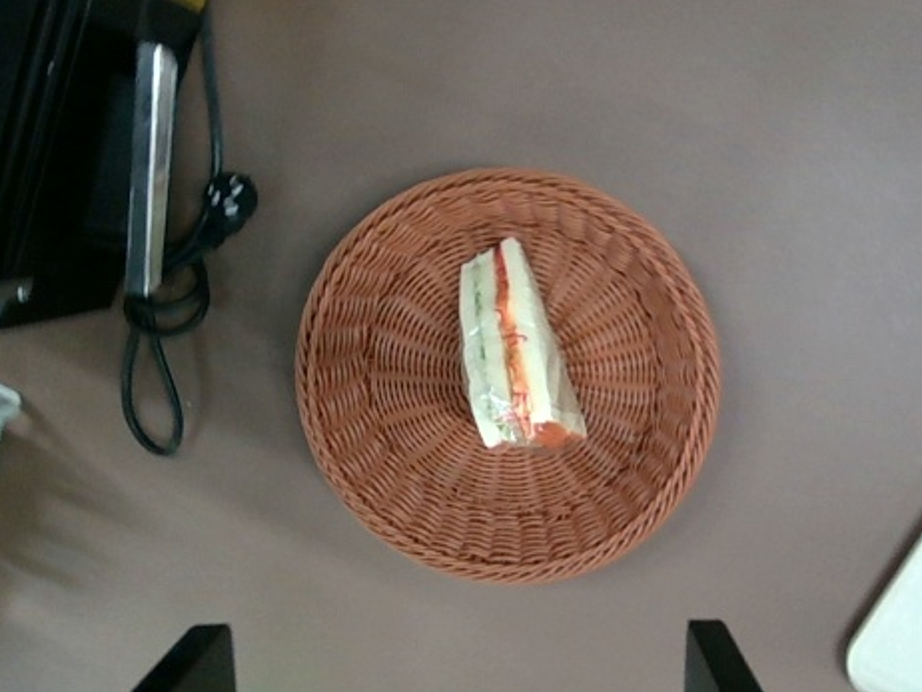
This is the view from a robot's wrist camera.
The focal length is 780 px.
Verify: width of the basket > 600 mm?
no
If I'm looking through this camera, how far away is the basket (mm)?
582 mm
